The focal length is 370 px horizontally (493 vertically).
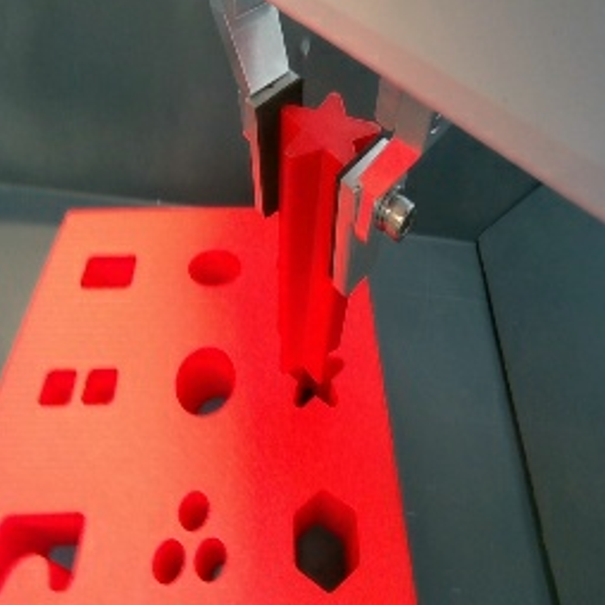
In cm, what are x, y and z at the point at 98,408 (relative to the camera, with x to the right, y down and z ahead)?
(-11.8, 4.6, 21.1)

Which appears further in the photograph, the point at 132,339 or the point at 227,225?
the point at 227,225

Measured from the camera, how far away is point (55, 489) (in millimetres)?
189

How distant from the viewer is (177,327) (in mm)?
240

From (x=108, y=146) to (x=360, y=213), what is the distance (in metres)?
0.326

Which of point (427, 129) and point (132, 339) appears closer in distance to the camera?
point (427, 129)

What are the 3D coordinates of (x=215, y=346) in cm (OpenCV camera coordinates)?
(-5.5, 2.1, 23.5)

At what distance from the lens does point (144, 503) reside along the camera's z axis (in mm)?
188

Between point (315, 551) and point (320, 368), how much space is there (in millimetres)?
101

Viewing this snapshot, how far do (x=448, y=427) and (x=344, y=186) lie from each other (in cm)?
21.0

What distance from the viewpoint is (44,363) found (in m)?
0.223

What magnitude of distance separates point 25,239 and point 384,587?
0.366 metres

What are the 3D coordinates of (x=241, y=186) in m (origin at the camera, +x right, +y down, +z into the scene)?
(-0.059, -0.085, 0.362)

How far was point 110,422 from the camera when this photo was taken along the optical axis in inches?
8.17

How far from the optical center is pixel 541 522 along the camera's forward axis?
23.6 cm

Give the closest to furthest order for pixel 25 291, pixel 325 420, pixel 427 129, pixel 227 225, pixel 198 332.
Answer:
pixel 427 129 < pixel 325 420 < pixel 198 332 < pixel 227 225 < pixel 25 291

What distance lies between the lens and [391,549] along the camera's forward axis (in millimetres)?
185

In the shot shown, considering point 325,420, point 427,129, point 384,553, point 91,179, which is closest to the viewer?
point 427,129

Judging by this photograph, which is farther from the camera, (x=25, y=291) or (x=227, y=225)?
(x=25, y=291)

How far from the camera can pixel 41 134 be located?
34.6 cm

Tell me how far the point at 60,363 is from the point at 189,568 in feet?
0.411

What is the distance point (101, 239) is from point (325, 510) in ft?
0.705

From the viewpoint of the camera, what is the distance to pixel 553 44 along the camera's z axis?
55 mm
